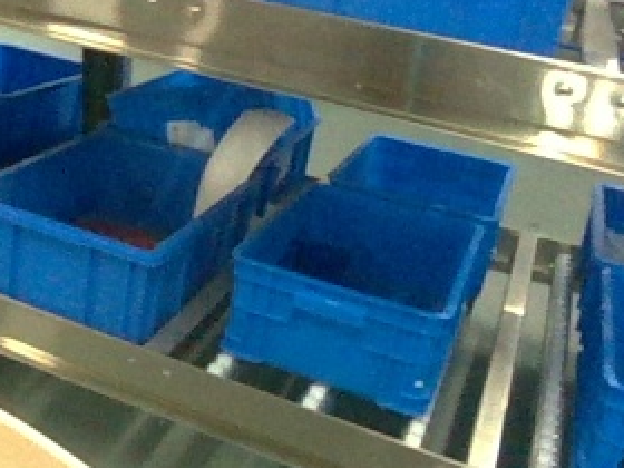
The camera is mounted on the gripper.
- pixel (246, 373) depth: 1.38 metres
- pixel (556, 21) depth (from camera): 0.95 metres
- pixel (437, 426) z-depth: 1.39 metres
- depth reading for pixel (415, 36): 0.95 metres
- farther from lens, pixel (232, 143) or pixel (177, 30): Pixel (232, 143)
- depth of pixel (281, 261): 1.61 metres
